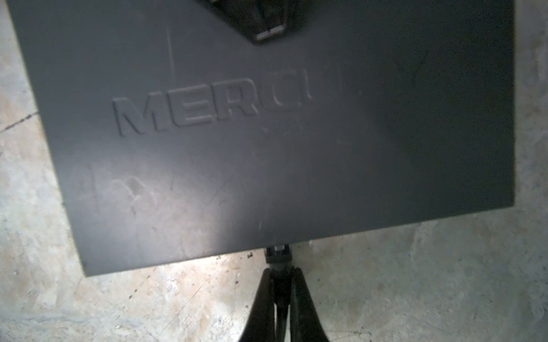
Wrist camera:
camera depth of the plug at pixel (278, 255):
0.09 metres.
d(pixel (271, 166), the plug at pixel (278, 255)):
0.04 metres.
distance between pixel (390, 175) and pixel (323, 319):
0.08 metres.
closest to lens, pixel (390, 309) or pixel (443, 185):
Pixel (443, 185).
